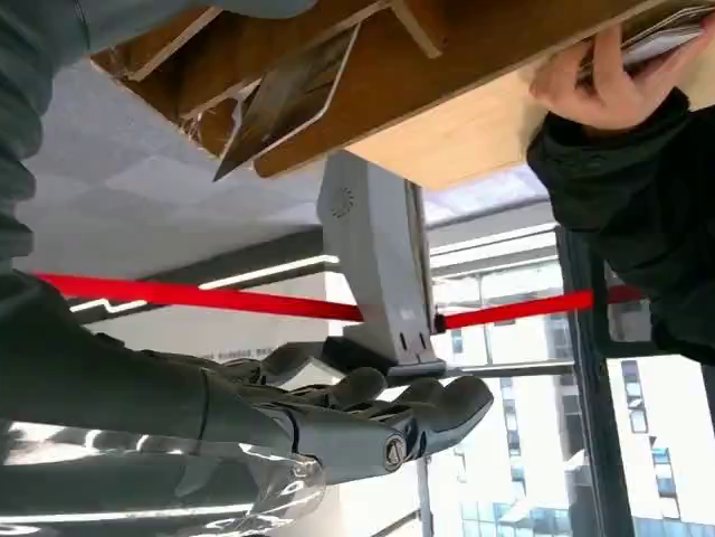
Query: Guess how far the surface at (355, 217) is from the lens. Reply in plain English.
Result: 1.38 meters from the camera.
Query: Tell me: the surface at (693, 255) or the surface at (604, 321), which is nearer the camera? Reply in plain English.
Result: The surface at (693, 255) is the nearer one.
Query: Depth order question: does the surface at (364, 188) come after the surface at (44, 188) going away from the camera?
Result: No.
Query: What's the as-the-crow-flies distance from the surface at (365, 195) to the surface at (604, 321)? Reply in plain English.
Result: roughly 0.70 meters
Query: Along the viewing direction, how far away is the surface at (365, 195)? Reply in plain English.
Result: About 1.37 meters.
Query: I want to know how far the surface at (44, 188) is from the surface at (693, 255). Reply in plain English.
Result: 2.75 meters or so.
